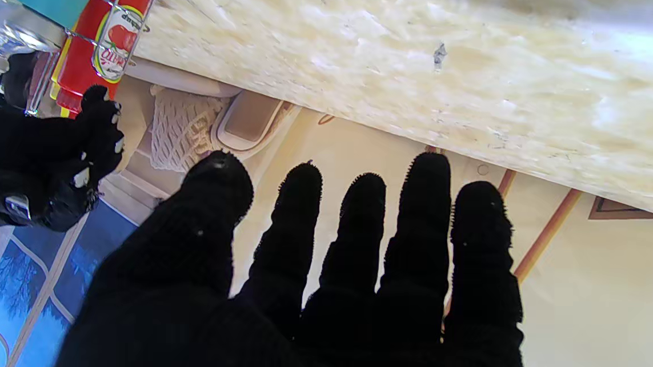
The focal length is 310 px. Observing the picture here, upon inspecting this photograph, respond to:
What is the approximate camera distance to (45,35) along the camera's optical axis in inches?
9.22

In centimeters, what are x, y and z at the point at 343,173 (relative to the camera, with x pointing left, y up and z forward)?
(-2.6, 1.5, 47.9)

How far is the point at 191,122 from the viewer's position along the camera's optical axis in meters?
0.607

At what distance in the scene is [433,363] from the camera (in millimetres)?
80

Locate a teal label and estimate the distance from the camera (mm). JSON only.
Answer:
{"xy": [65, 1], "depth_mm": 235}

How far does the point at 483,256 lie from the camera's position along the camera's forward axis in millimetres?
111

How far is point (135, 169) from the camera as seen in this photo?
61.1 cm

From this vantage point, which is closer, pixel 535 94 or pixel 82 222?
pixel 535 94

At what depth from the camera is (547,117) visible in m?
0.225

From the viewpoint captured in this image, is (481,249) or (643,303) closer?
(481,249)

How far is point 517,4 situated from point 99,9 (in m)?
0.324

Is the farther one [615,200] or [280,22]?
[615,200]

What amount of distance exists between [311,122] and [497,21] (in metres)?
0.375

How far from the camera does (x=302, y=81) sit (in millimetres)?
381

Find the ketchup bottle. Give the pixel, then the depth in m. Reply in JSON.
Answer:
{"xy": [102, 37], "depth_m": 0.273}

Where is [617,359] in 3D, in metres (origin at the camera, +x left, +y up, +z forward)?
(-0.303, -0.184, 0.328)

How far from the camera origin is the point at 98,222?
606 millimetres

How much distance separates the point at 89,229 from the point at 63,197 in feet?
1.797

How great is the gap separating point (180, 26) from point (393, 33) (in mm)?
287
